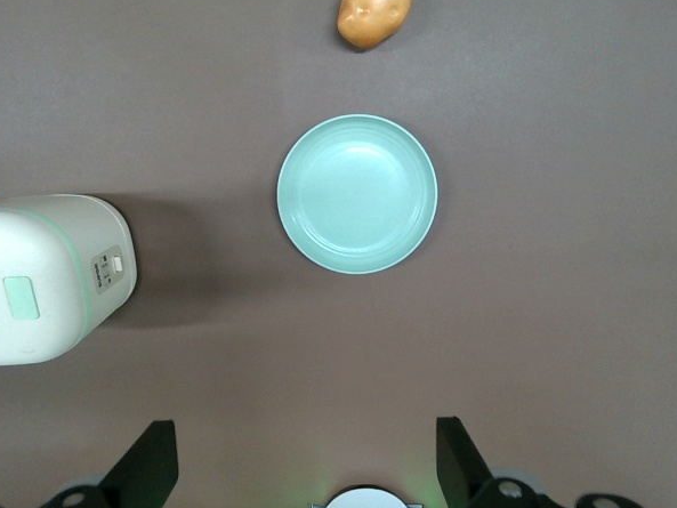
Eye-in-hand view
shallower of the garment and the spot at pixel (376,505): not in frame
rice cooker in frame: yes
the spot at pixel (433,101) distance from viewpoint: 53.8 centimeters
small button panel (x, y): (107,268)
